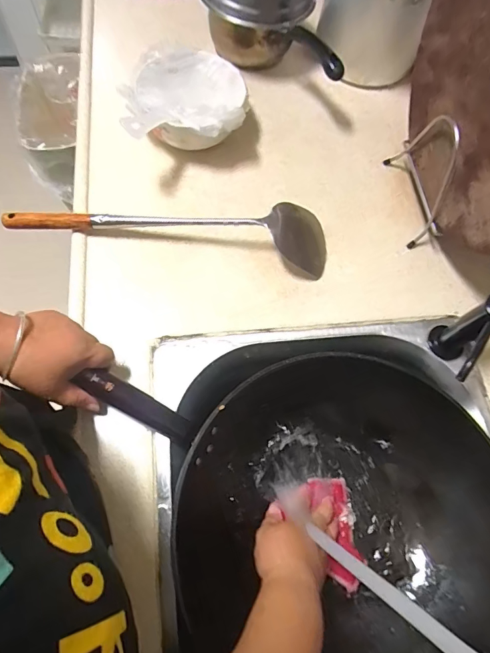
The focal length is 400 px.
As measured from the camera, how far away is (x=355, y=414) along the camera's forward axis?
1.685 ft

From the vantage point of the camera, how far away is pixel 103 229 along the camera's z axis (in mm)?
515

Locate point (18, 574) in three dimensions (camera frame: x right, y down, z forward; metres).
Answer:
(-0.104, 0.114, 0.180)

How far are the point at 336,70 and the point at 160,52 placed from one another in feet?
0.86

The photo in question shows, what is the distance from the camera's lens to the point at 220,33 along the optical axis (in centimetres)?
68.1

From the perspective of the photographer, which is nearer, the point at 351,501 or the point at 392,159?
the point at 351,501

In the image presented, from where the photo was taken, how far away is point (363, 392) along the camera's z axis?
1.631ft

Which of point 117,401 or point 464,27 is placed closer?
point 117,401

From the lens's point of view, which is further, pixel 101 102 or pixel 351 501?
pixel 101 102

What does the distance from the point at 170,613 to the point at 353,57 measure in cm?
83.6

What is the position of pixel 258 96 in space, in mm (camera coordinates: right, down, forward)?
(21, -384, 655)

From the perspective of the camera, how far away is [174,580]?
393 mm

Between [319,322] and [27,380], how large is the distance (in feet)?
1.11

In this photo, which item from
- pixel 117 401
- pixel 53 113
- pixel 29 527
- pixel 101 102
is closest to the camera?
pixel 29 527

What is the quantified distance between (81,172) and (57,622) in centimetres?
55.7

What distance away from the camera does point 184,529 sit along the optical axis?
0.43 m

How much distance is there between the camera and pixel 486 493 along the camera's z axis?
1.530ft

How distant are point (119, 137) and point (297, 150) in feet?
0.90

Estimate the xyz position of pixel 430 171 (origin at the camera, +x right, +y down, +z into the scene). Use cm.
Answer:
(25.7, -21.5, 55.4)

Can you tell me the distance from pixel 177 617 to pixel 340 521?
0.744 ft

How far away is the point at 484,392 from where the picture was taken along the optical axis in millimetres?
499

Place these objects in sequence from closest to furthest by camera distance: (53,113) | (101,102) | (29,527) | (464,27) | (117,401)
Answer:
(29,527) → (117,401) → (464,27) → (101,102) → (53,113)

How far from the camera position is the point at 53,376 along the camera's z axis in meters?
0.37
